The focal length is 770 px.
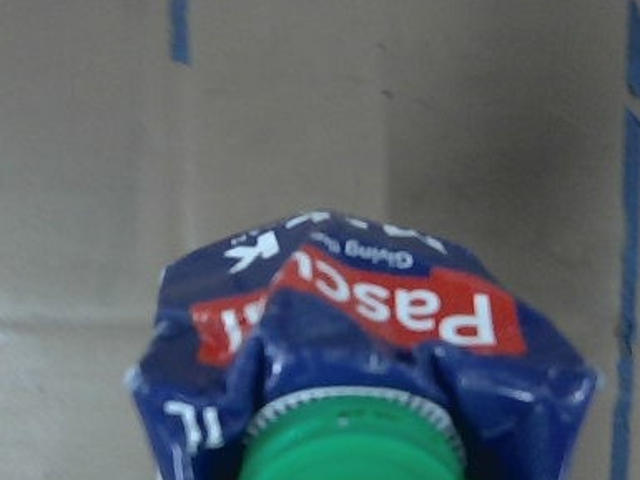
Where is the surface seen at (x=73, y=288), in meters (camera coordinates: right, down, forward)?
(-0.133, 0.026, 0.411)

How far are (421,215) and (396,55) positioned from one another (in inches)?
3.34

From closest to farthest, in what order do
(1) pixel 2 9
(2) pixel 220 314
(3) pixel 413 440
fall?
(3) pixel 413 440 → (2) pixel 220 314 → (1) pixel 2 9

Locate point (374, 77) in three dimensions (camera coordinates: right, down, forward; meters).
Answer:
(0.029, -0.085, 0.408)

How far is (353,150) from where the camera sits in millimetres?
410

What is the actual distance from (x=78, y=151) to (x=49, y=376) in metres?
0.124

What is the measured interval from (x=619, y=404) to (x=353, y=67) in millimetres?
232

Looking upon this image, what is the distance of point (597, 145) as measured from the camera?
41.3cm

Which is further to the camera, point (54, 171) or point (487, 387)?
point (54, 171)

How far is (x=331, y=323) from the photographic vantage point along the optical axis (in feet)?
0.372

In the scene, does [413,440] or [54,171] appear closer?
[413,440]

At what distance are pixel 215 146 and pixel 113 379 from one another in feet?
0.454

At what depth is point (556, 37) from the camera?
40.9 cm

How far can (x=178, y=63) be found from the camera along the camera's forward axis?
0.405 meters

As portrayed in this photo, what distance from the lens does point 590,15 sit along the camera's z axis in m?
0.408

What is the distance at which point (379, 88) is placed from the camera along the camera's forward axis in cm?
40.8

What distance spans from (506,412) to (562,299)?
0.328 m

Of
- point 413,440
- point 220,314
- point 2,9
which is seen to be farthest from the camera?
point 2,9

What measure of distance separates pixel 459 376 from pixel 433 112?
0.316 m

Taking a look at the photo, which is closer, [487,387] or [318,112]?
[487,387]

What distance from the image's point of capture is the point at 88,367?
16.29 inches

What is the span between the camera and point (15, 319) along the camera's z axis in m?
0.411

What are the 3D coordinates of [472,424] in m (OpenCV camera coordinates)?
(0.022, 0.026, 0.109)
